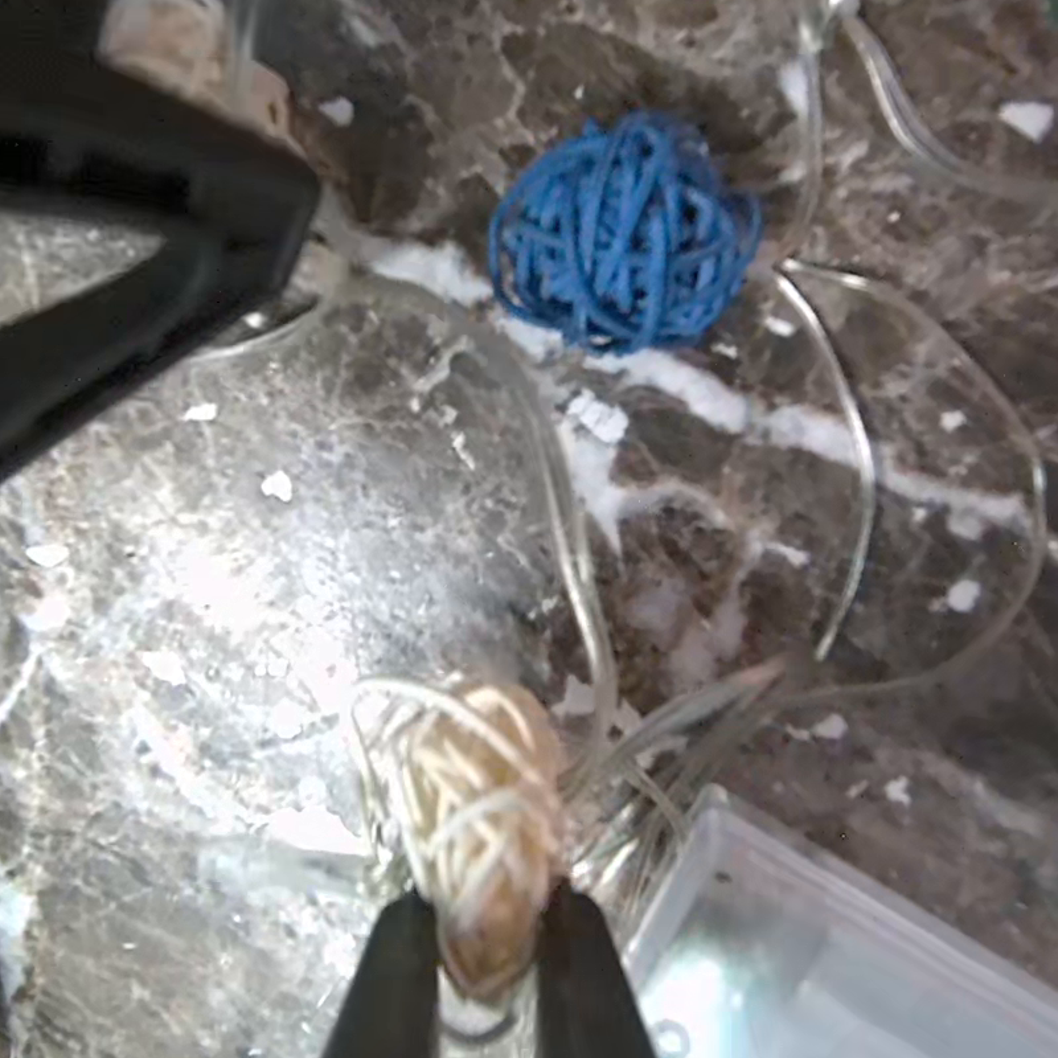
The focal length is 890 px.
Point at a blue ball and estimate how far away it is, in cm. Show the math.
Pixel: (623, 240)
Edges: (531, 165), (721, 315)
Apparent size = √((721 - 531)² + (315 - 165)²) = 242 px
Physical size ≈ 2.9 cm
Distance = focal length · physical size / apparent size = 890 · 2.9 / 242 = 10.7 cm
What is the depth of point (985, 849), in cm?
12.3
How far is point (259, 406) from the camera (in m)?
0.137
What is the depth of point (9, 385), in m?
0.079
